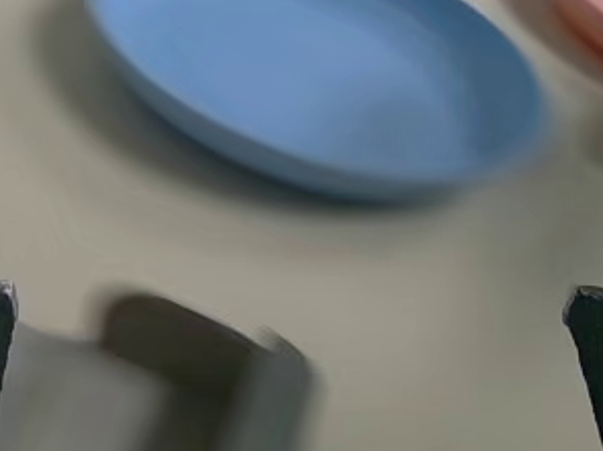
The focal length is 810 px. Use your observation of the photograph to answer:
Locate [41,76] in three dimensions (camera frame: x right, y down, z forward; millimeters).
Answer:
(-93, -54, 282)

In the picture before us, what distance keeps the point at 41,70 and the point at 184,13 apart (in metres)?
0.076

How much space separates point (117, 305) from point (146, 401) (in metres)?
0.030

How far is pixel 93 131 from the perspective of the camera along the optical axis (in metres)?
0.266

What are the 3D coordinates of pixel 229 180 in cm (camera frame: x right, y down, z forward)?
(-2.4, -1.5, 26.8)

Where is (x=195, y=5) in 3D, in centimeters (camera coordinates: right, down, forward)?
(-4.6, -9.5, 34.5)

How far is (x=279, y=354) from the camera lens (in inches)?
8.31

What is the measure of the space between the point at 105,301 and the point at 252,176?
83 millimetres

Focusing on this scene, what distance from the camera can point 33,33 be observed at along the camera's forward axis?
300 millimetres

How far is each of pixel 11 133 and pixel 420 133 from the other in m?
0.156

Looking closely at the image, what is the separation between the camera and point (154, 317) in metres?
0.208

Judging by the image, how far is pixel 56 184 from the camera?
0.240 m

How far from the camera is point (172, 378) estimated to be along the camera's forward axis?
0.196 meters

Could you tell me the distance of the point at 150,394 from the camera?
0.627ft

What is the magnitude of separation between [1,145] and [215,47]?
109 mm

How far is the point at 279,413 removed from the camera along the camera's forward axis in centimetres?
19.8

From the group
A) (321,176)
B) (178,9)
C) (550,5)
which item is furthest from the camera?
(550,5)

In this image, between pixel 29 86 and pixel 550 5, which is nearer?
pixel 29 86

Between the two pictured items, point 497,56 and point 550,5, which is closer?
point 497,56

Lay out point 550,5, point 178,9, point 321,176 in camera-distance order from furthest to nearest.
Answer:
point 550,5 → point 178,9 → point 321,176

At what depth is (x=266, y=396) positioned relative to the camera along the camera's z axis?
0.200 meters

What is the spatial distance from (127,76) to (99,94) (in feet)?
0.065
